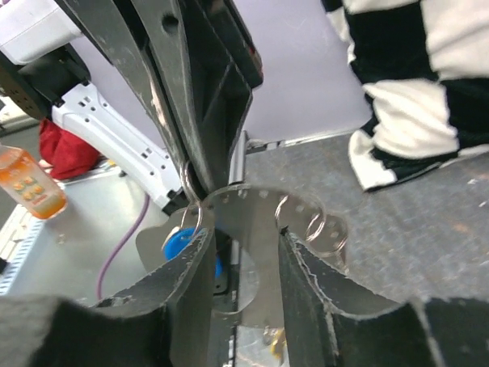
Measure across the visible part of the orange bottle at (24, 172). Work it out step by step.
True size ≈ 7.9 cm
Edges: (5, 190), (35, 162)
Size in pixels = √((35 − 5)² + (190 − 162)²) = 41 px
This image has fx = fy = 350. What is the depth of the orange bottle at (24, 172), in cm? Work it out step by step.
Distance = focal length × true size / size in pixels = 350 × 7.9 / 41 = 67.4 cm
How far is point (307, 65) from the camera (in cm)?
69.3
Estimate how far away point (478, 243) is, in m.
0.477
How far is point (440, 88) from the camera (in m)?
0.505
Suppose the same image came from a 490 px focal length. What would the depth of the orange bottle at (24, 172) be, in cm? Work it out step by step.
Distance = focal length × true size / size in pixels = 490 × 7.9 / 41 = 94.4 cm
